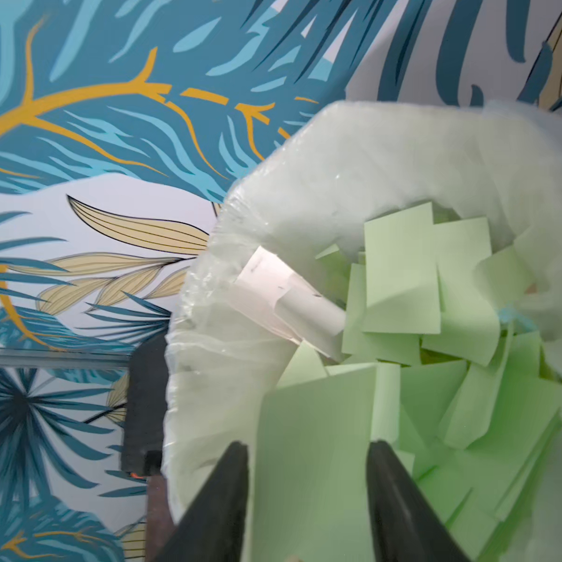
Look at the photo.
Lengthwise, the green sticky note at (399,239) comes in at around 7.4 centimetres.
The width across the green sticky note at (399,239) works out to 4.7 centimetres.
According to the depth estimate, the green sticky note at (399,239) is 20.9 centimetres from the camera.
